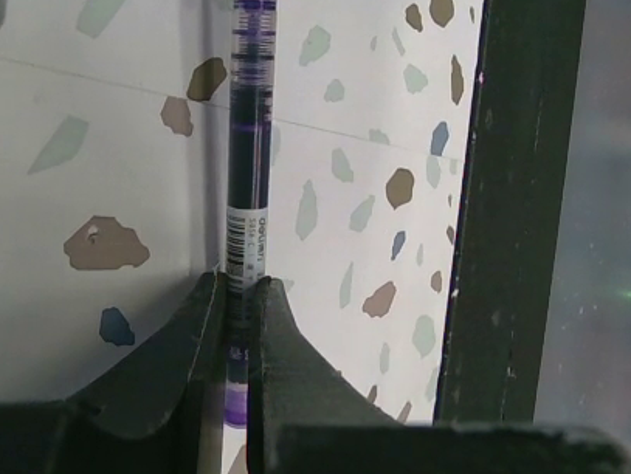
(1) Depth check: is the spot at pixel 293,406 in front of the spot at pixel 594,89 from the camera's point of view?
Solution: Yes.
(2) At what distance from the camera does the spot at pixel 616,293 appear (inches)? Round it.
Solution: 19 inches.
(3) So which is further, the spot at pixel 213,340 or the spot at pixel 132,211?
Solution: The spot at pixel 132,211.
